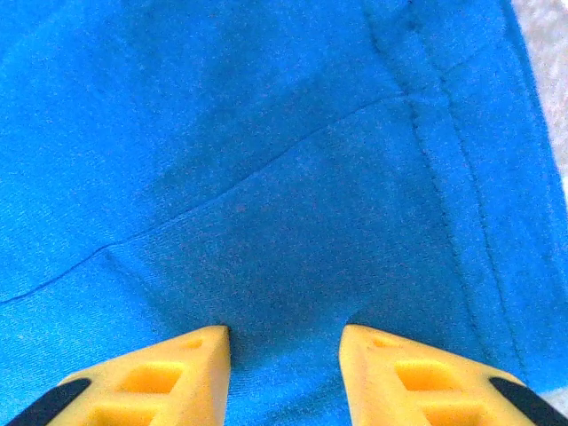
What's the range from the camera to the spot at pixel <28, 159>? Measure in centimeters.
8.0

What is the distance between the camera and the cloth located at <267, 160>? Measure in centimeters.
7.8

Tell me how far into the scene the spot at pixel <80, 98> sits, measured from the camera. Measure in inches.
2.9

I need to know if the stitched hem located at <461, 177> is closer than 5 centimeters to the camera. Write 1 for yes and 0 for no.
0

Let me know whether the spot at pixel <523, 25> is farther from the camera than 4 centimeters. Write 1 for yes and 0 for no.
1

